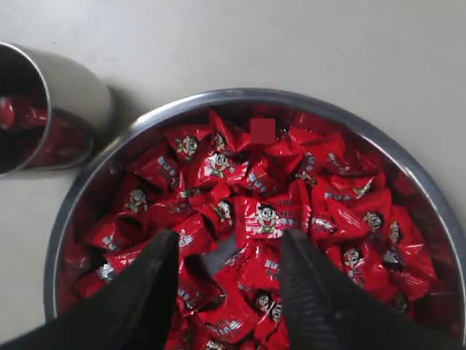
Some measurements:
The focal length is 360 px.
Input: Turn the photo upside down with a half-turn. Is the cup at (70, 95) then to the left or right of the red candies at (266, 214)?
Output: right
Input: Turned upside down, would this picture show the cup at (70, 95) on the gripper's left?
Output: no
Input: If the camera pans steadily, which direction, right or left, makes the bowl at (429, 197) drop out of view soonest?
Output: left
